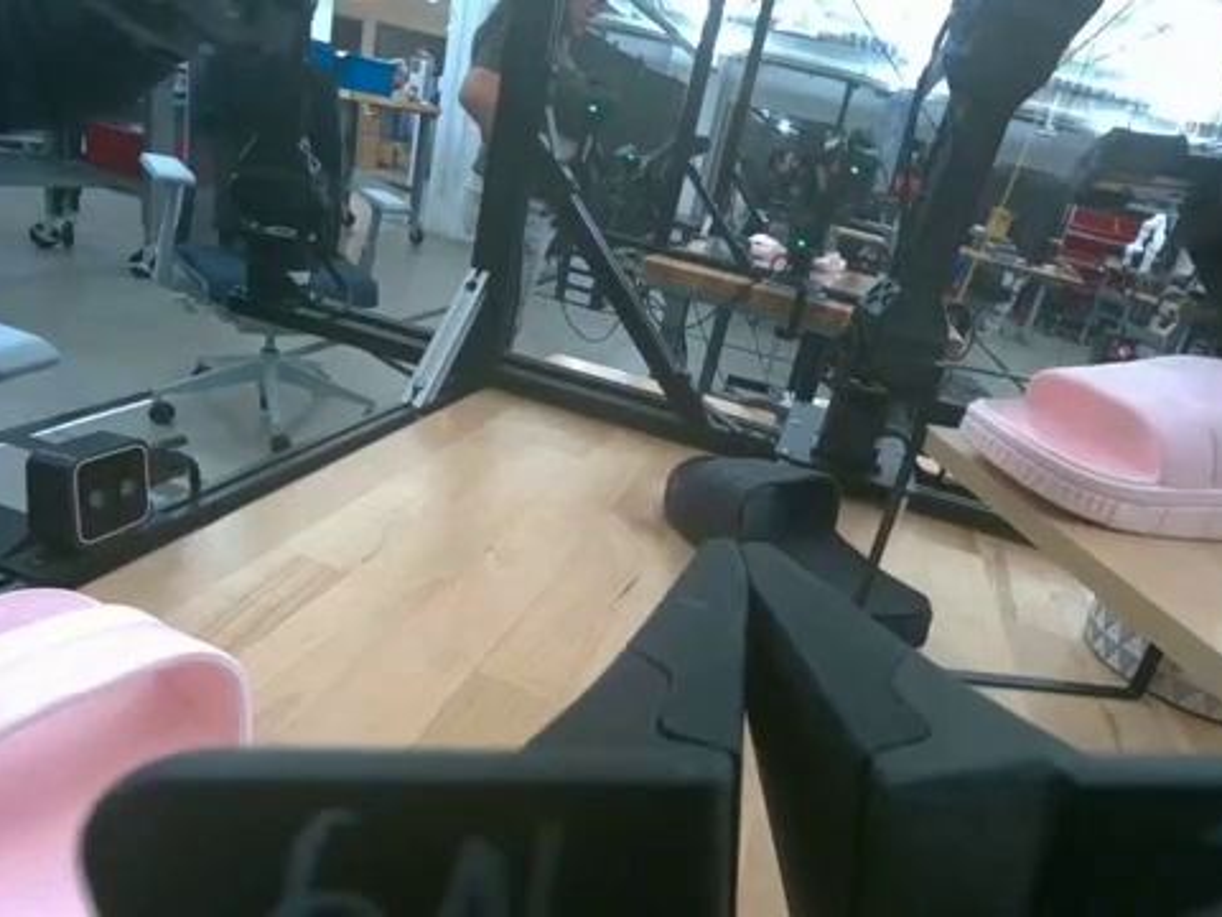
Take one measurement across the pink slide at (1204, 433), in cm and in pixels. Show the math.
Actual size ≈ 7.6 cm
Endpoints: (1200, 539), (1208, 360)
Size in the image = √((1208 - 1200)² + (539 - 360)²) = 179 px
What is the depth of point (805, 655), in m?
0.073
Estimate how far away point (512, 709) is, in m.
0.369
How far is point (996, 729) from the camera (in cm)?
6.1
